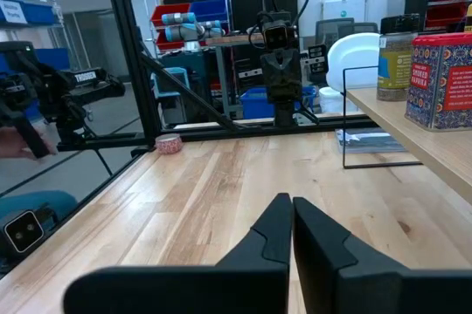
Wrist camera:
- Along the gripper's axis, how far is the lid at [402, 23] ahead of the jaws? Reply in plain English.
- 0.284 metres from the fingertips.
- Tell me the sideways offset of the lid at [402, 23] relative to the end effector. Reply in plain English.
- For the lid at [402, 23]: 0.156 metres right.
